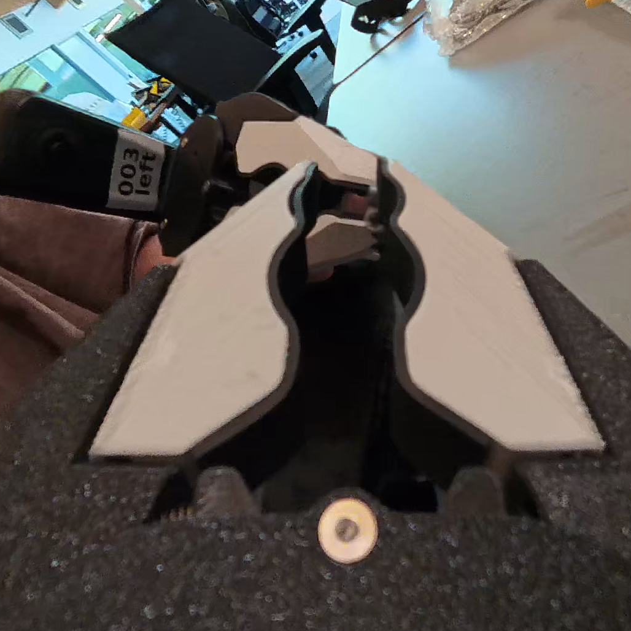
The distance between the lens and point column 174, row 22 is 124 centimetres.
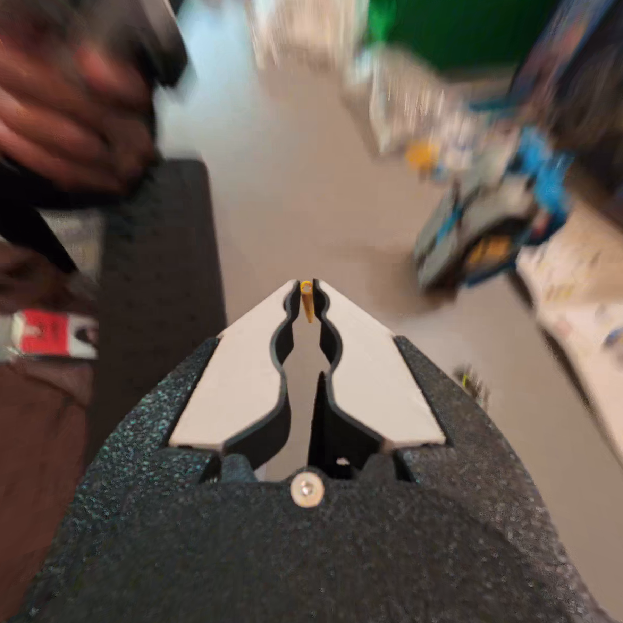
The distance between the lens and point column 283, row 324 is 10 centimetres.
